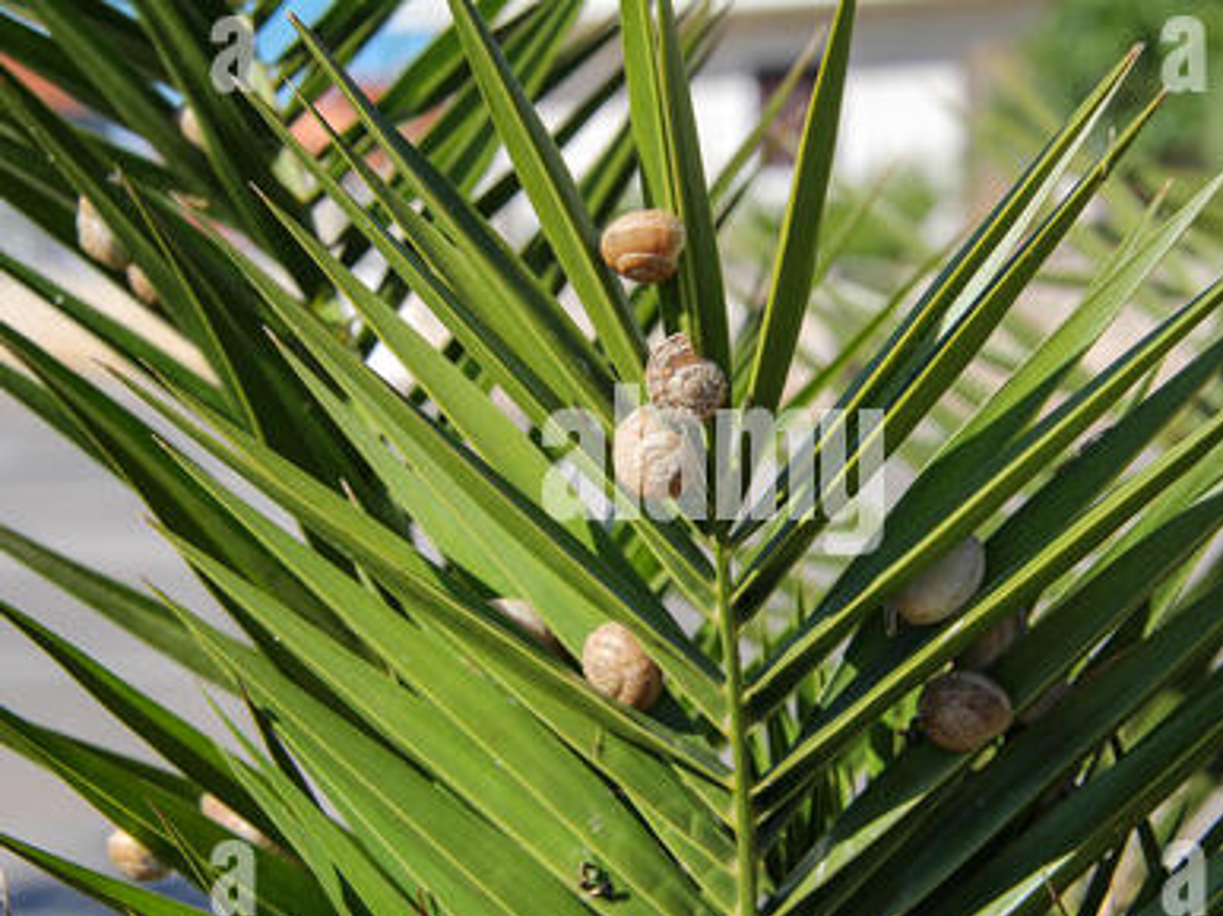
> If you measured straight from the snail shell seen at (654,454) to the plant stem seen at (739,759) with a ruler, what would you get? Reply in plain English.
I get 2.4 inches.
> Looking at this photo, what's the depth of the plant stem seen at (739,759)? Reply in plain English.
The depth is 17.9 inches.
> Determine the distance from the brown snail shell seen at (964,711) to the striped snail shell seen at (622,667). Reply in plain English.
Roughly 2.6 inches.
